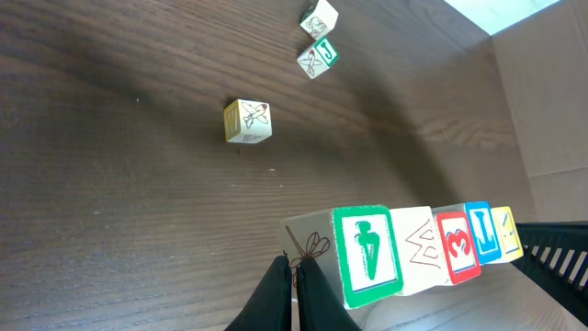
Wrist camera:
Between point (294, 110) and the green block at (366, 255), the object deeper in the scene is point (294, 110).
Comparing point (556, 244) and point (72, 86), the smaller distance from the camera belongs to point (556, 244).
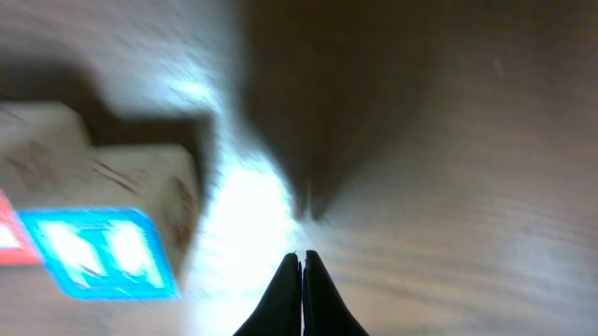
Between point (477, 318) and the blue block at (104, 252), the object deeper in the scene is point (477, 318).
Comparing point (292, 20) and point (249, 238), the smaller distance from the camera belongs to point (292, 20).
